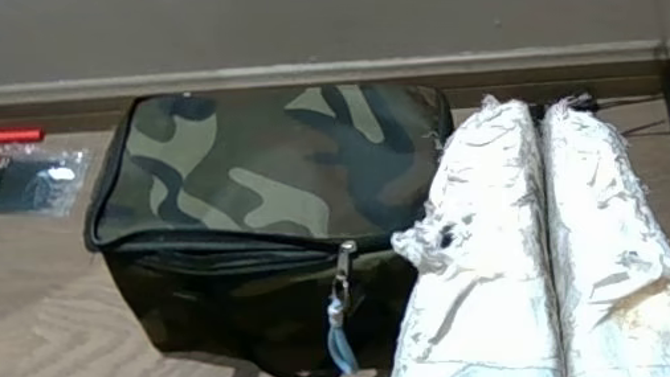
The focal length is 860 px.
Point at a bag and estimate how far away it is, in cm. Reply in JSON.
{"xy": [262, 184], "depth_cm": 75.0}
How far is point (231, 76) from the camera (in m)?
1.014
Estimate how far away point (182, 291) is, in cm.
74.6
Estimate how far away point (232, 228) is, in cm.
72.5
